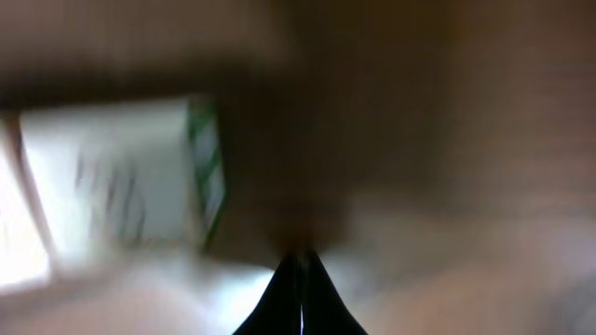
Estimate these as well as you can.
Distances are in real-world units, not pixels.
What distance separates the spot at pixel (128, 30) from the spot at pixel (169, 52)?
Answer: 0.012 m
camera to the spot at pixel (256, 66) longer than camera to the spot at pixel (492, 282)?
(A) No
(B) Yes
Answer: A
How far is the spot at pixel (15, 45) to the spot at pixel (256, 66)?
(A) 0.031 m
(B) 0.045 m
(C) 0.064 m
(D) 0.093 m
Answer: C
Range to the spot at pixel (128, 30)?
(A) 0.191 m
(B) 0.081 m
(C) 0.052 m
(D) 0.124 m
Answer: B
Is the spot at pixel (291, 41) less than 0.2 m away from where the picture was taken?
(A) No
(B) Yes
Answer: B
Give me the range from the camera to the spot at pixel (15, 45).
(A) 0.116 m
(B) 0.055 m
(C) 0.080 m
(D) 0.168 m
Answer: C
